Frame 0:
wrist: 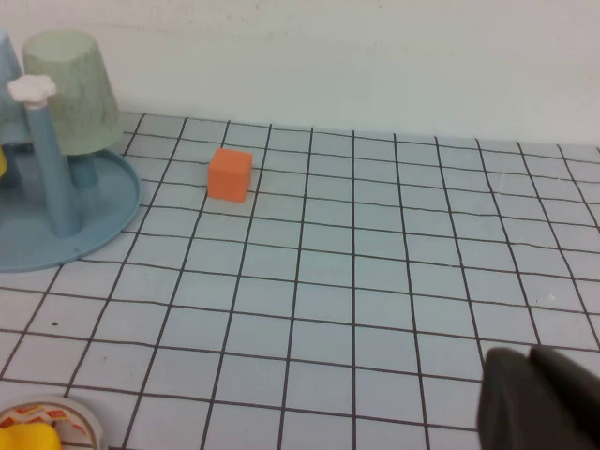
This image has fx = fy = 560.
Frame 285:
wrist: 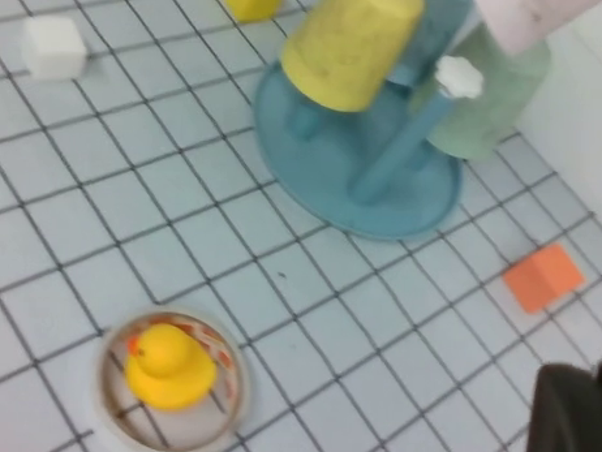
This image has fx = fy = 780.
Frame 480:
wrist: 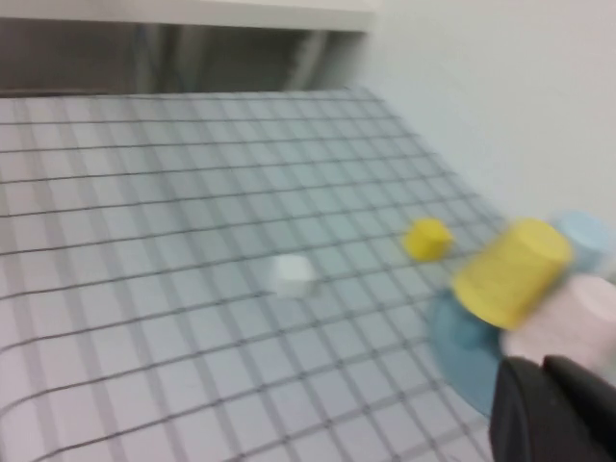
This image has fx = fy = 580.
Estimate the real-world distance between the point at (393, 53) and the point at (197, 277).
about 514 millimeters
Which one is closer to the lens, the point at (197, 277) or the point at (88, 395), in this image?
the point at (88, 395)
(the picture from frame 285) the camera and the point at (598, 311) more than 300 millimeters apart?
yes
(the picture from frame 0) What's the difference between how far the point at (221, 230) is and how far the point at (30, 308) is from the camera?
about 88 millimeters
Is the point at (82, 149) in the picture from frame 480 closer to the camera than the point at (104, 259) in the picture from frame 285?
no
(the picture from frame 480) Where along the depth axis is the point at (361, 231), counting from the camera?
about 663 millimeters
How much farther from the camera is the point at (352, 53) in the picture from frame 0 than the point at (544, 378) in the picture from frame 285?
507 millimeters
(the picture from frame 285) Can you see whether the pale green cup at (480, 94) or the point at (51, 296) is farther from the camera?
the pale green cup at (480, 94)
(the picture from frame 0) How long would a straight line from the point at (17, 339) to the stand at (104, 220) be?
about 135 millimeters
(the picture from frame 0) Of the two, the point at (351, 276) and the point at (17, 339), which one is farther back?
the point at (351, 276)
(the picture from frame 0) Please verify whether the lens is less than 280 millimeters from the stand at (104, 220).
no
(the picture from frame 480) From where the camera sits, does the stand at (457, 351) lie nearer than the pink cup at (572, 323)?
no
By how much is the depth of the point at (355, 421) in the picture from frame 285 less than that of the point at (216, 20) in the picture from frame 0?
90 millimeters
